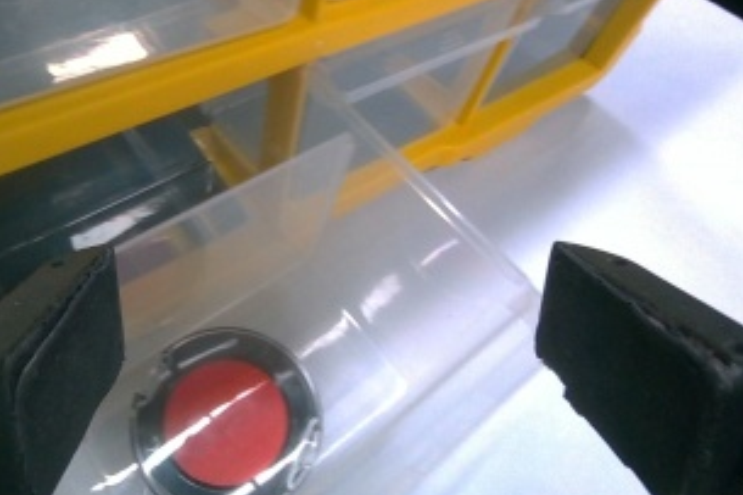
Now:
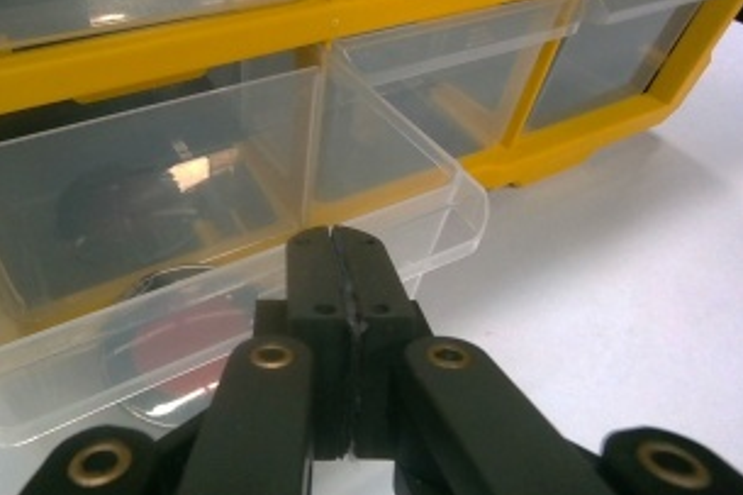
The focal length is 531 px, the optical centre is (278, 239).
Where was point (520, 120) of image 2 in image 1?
[476, 100]
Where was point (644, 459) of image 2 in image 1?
on the gripper
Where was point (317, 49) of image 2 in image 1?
[298, 67]
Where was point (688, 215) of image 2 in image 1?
[615, 181]
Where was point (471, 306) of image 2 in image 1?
[432, 288]
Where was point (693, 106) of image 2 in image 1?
[618, 64]
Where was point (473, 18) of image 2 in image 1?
[447, 20]
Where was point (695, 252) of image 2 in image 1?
[621, 218]
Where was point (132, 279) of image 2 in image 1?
hidden
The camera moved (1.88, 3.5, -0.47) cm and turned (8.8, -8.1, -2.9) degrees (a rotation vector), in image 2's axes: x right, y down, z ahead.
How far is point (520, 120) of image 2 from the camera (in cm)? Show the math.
In image 1: (476, 100)
Lens distortion: small
Corrected for the turn = (476, 100) rotated by (-8.8, 8.1, 2.9) degrees = (565, 191)
Parallax in y = 191 − 120 = 71 px
Pixels from centre = 191 − 239 = -48 px
Depth = (focal length × move down − pixels from centre × move ahead) ÷ parallax = (531 × 3.5 − (-48) × (-0.47)) ÷ 71 = (1858.5 − 22.56) ÷ 71 = 1835.94 ÷ 71 = 25.9 cm
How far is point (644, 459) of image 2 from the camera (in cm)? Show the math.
In image 1: it moves with the camera, so can't triangulate
Depth by eye ≈ 5.8 cm
